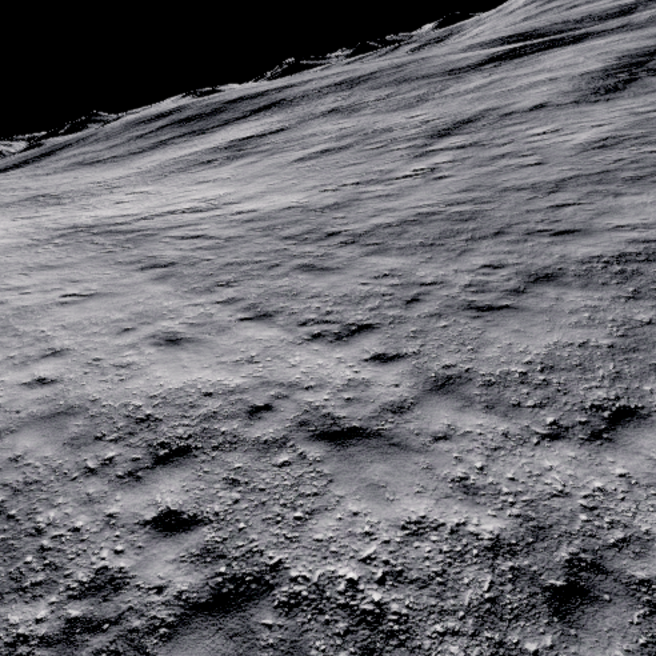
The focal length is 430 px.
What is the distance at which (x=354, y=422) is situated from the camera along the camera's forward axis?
5.96 meters

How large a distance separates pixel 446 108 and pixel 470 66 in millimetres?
22598

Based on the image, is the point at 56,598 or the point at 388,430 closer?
the point at 56,598

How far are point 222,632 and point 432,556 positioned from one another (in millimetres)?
2116

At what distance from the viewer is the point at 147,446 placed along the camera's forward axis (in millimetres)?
5655

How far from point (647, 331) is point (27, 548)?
30.0ft

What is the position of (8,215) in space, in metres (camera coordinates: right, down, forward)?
(-19.77, -6.93, 25.63)

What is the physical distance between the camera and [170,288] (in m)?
10.7

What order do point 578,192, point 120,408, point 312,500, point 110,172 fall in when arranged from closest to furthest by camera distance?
point 312,500, point 120,408, point 578,192, point 110,172

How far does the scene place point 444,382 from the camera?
662 centimetres

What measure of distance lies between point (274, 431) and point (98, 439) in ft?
8.23

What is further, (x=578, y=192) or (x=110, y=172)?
(x=110, y=172)

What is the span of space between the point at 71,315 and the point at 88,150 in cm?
7055

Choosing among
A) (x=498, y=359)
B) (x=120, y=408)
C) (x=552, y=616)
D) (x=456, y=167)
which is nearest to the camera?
(x=552, y=616)

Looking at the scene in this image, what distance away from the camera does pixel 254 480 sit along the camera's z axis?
16.8 ft

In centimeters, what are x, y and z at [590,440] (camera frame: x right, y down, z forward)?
(324, 141, 544)

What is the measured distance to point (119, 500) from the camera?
490 cm

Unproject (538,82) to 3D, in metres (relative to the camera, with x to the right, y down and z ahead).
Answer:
(14.05, -16.49, 30.67)

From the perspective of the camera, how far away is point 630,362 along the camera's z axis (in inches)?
259

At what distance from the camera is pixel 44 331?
877 centimetres

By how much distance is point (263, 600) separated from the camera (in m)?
3.87

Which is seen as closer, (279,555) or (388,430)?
(279,555)

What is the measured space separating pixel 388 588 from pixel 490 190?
44.8 ft
